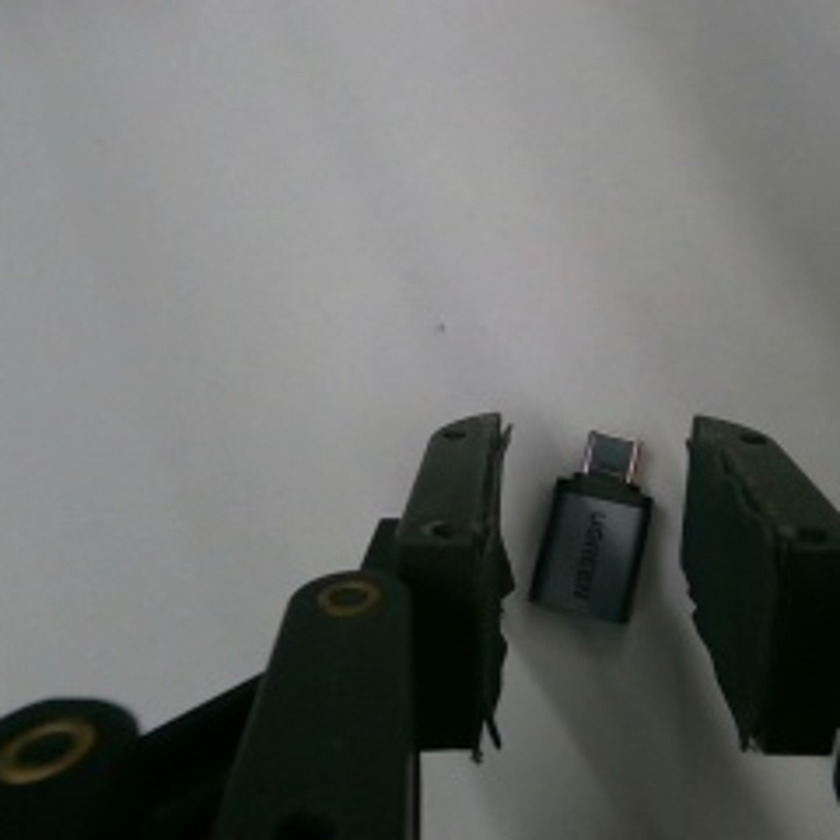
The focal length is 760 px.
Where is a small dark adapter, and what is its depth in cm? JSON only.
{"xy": [586, 572], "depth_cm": 10.6}
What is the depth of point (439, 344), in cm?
12.5
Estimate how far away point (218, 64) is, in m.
0.142
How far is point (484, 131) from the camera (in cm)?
13.4
